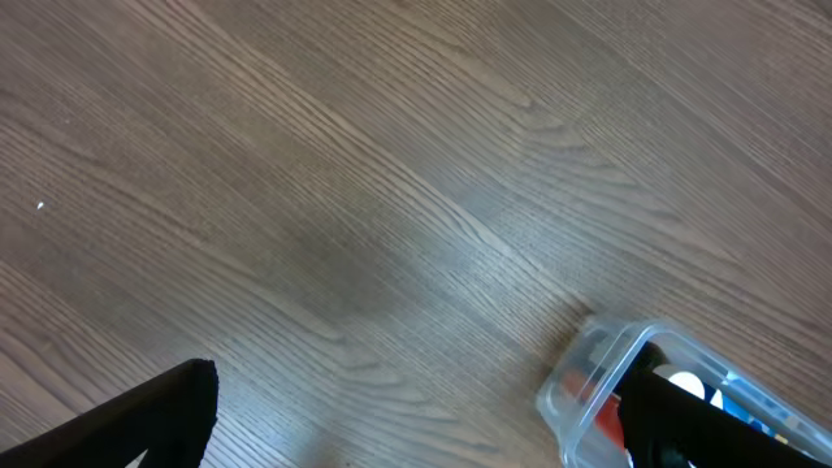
the move, not forward, that aims the claw at the container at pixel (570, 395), in centimeters? Just the number. Positive means right and down.

[+14.5, +24.2]

fingertips to the container, forward component along the approach axis only, in centimeters? Just the number.

22.3

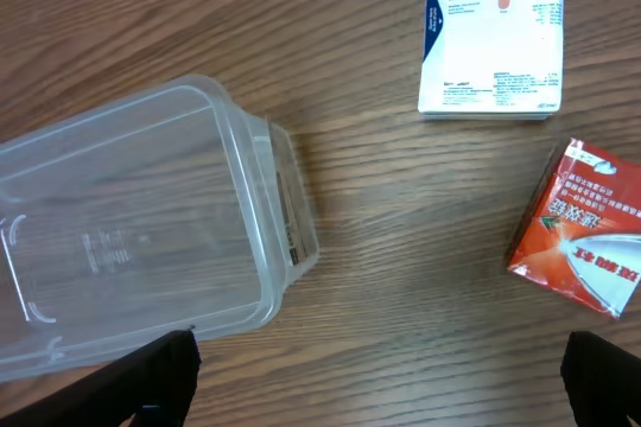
the move, not forward, that aims the claw at the white box at pixel (493, 52), in centimeters? Just the number. Count right and down as positive.

[+6.6, -6.3]

fingertips to the white box at pixel (493, 52), forward component along the approach axis only, in centimeters? Just the number.

16.5

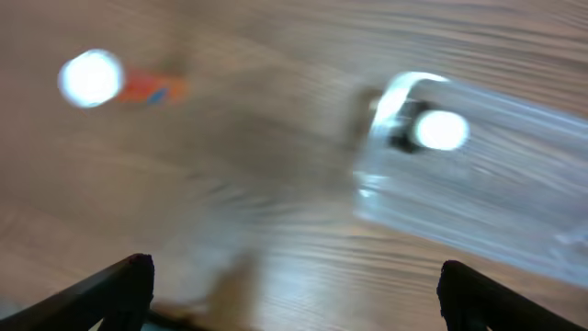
fingertips to the container at pixel (487, 194), forward component along the approach axis only, in centimeters? Just the number.

23.5

